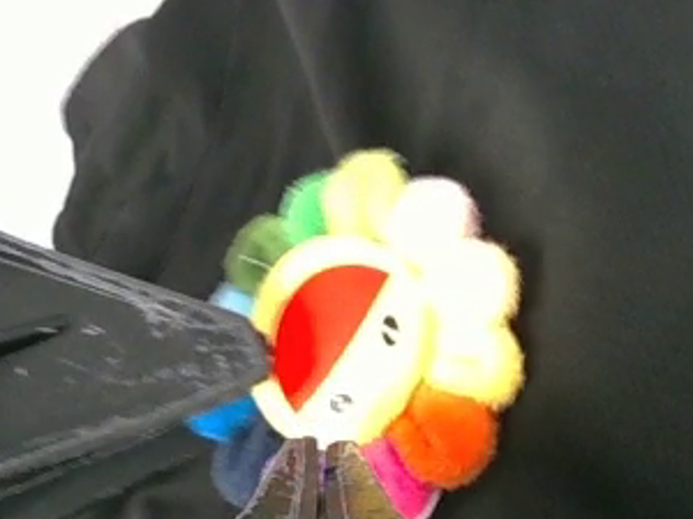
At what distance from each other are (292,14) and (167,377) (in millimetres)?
106

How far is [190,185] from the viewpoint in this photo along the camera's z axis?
269 mm

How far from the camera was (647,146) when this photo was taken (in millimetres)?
145

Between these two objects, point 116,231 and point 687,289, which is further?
point 116,231

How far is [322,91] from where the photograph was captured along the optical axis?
0.217 meters

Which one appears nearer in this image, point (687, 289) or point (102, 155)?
point (687, 289)

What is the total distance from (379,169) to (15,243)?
0.070 m

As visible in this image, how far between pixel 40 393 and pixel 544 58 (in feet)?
0.357

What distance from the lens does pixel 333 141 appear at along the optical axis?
21.3 centimetres

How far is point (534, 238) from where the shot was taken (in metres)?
0.159

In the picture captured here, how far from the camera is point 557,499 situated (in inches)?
5.43

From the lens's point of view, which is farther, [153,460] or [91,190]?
[91,190]

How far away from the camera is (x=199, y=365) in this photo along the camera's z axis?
0.160 meters

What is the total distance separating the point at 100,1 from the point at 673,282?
0.347 m

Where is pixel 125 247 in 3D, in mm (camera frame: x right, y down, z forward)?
(-71, -3, 289)

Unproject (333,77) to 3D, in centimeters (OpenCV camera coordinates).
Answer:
(-0.3, -4.2, 21.5)

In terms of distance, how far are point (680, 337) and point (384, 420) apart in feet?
0.170

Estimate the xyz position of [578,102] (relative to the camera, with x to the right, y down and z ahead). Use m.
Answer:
(0.040, -0.027, 0.159)

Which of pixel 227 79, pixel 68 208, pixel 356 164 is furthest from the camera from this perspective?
pixel 68 208

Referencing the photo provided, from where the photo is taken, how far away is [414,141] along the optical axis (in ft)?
0.624

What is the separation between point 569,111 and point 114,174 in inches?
7.47

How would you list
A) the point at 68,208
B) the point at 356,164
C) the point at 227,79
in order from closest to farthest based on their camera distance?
the point at 356,164
the point at 227,79
the point at 68,208

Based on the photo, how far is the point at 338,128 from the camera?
21.0 cm
